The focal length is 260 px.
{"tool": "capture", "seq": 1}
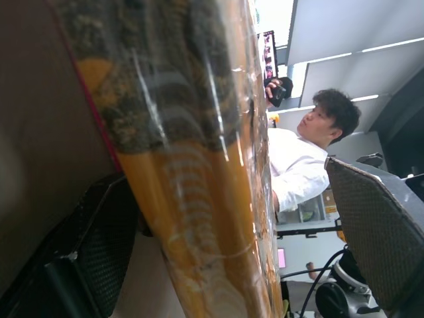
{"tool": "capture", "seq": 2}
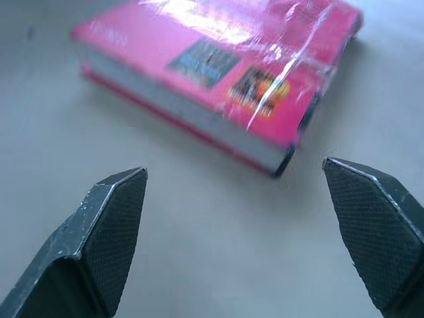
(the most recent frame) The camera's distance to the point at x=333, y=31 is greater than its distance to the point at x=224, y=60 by 1.7 in.
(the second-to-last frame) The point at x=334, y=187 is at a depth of 3.9 in.
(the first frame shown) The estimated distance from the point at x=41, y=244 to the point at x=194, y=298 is 1.5 in.
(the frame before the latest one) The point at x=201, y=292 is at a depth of 2.6 in.
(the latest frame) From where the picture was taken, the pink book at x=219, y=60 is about 7.1 in away.
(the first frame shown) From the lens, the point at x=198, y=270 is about 2.4 in away.
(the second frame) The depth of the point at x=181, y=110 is 6.7 in.
